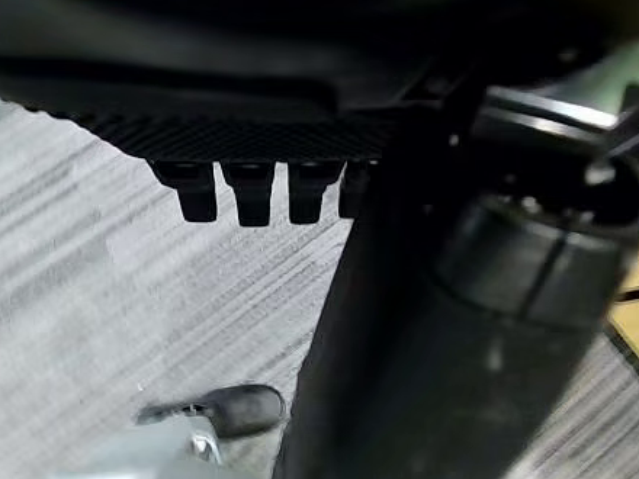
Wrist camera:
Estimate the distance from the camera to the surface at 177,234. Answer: 0.611 m
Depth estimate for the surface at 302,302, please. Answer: 0.612 m
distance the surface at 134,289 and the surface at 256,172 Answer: 0.513 m
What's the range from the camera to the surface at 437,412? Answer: 0.054 m
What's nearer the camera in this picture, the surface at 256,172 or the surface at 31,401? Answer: The surface at 256,172
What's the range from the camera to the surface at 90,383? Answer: 0.542 m
